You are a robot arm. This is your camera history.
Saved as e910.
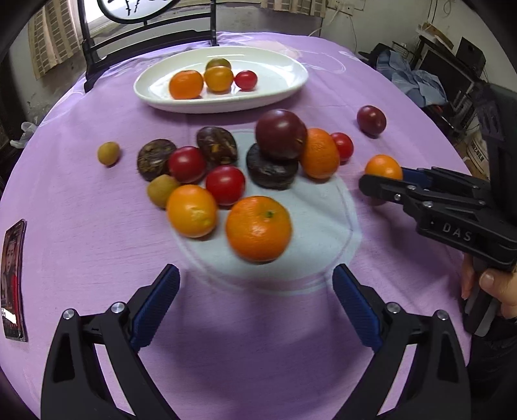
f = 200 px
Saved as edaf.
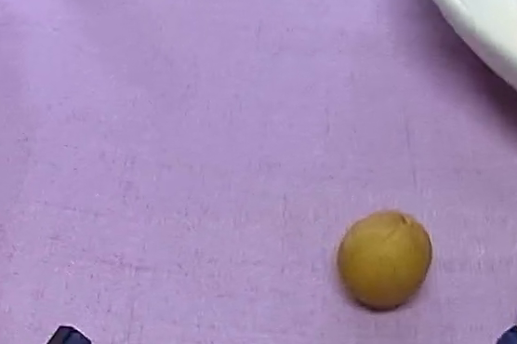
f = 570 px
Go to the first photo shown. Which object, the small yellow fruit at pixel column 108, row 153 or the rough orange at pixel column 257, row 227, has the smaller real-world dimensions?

The small yellow fruit

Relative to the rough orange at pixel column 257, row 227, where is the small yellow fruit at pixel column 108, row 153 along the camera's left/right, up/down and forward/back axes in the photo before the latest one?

Left 152 millimeters / up 70 millimeters / forward 45 millimeters

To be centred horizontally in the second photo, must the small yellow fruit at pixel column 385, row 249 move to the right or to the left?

Left

